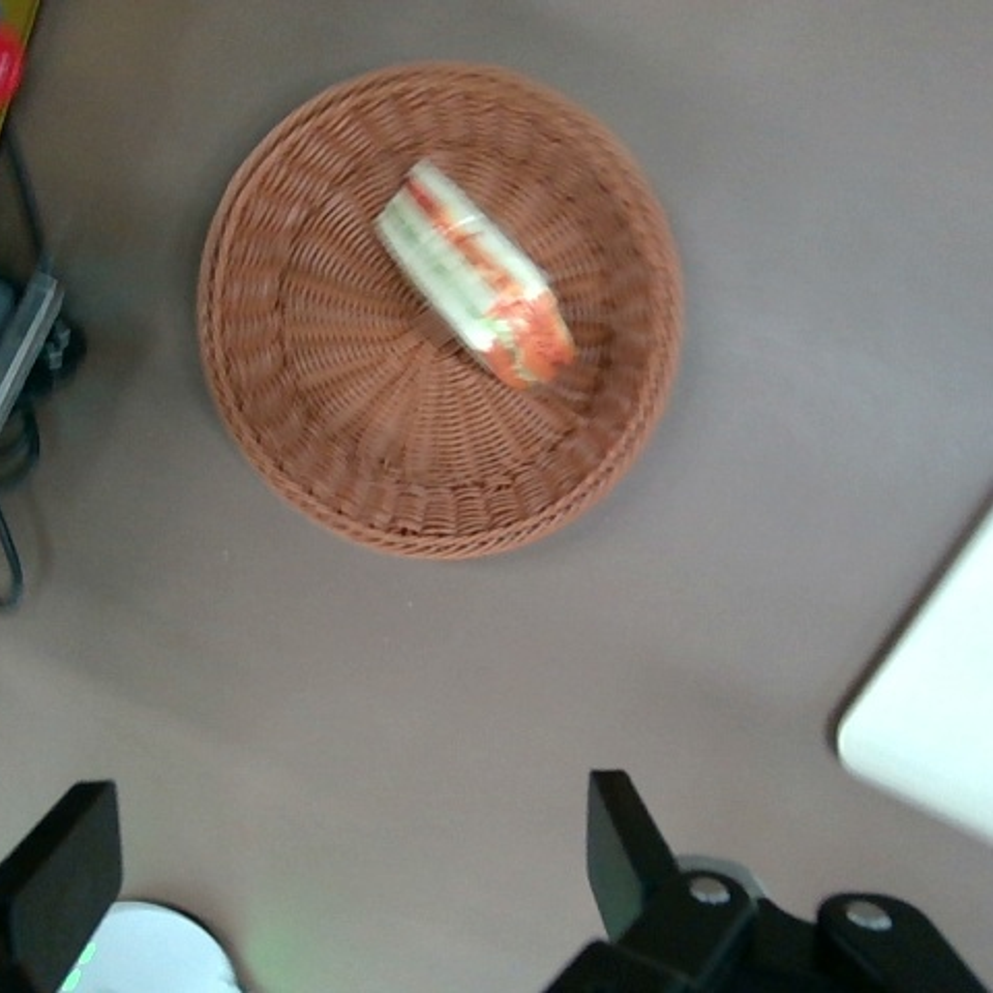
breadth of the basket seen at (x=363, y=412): 0.29m.
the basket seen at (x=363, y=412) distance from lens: 0.55m.
